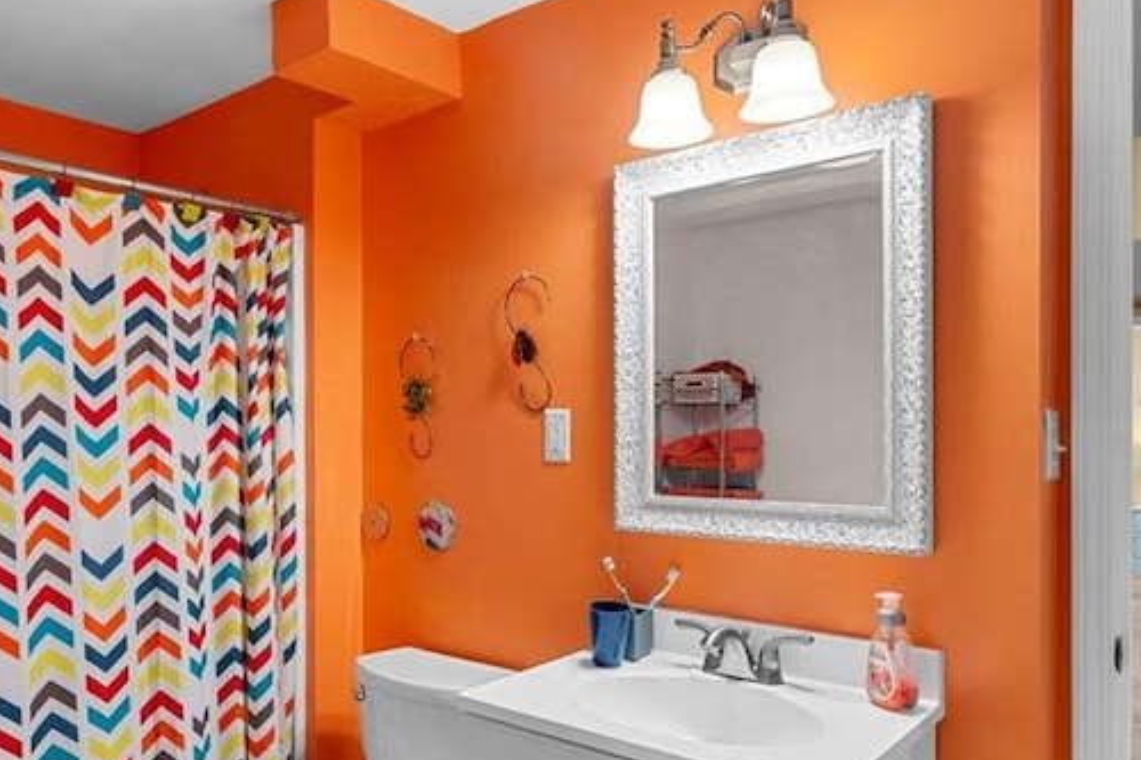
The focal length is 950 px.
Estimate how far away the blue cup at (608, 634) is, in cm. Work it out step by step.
Edges: (611, 599), (611, 669)
True size ≈ 13.9 cm
Size in pixels = 669 − 599 = 70 px
Distance = focal length × true size ÷ size in pixels = 950 × 13.9 ÷ 70 = 188.6 cm
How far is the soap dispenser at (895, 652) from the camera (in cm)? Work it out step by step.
Edges: (879, 592), (896, 713)
True size ≈ 20.1 cm
Size in pixels = √((896 − 879)² + (713 − 592)²) = 122 px
Distance = focal length × true size ÷ size in pixels = 950 × 20.1 ÷ 122 = 156.5 cm
